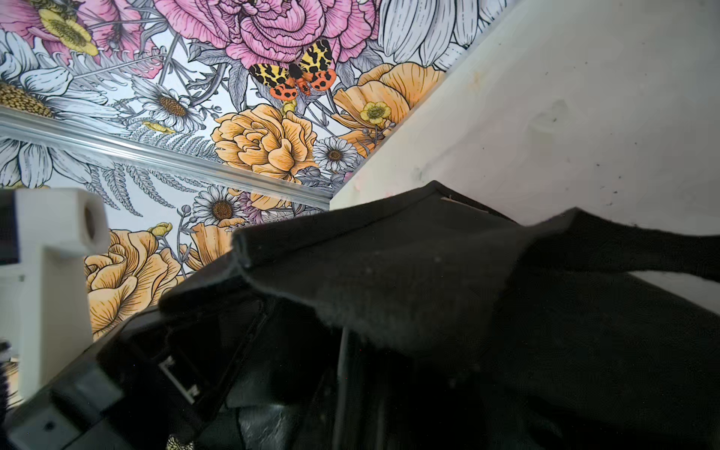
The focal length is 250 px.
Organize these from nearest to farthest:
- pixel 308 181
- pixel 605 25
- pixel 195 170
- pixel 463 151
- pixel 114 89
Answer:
pixel 605 25 < pixel 463 151 < pixel 114 89 < pixel 195 170 < pixel 308 181

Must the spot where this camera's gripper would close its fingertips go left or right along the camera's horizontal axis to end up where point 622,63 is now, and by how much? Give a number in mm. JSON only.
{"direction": "right", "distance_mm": 247}

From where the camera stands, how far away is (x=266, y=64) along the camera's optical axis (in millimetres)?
451

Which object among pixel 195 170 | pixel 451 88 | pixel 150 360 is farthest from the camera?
pixel 195 170

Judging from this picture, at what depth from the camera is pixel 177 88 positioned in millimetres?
486

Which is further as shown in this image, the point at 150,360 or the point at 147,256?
the point at 147,256

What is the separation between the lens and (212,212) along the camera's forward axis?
65.3cm

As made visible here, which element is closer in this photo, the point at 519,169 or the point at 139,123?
the point at 519,169

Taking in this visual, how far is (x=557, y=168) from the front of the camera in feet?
0.866

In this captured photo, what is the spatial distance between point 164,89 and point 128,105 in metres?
0.101

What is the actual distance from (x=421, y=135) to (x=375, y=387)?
46.0cm

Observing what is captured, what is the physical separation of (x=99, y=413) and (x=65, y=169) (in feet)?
2.326

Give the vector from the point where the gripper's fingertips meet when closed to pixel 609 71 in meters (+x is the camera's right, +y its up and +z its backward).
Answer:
(0.243, 0.196, -0.145)

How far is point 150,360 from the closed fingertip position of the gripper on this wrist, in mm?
106

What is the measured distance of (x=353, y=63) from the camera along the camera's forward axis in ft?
1.490

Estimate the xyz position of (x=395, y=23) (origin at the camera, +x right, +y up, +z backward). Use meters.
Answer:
(0.065, 0.309, -0.395)

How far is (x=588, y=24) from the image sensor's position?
10.27 inches

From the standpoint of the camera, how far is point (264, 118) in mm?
559

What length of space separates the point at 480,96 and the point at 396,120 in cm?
22.9

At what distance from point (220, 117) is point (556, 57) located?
58.6 centimetres

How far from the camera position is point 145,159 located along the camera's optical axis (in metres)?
0.613

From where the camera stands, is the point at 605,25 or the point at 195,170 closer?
the point at 605,25

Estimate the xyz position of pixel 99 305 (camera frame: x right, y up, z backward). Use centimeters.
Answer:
(-50.7, -13.1, -50.2)

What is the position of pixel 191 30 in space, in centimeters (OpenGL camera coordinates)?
(-25.6, 30.2, -39.9)

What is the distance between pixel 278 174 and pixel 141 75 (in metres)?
0.339

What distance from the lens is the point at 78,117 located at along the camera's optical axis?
20.86 inches

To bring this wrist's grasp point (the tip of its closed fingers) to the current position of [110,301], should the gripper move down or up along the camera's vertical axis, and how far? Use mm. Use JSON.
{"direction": "down", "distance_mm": 74}
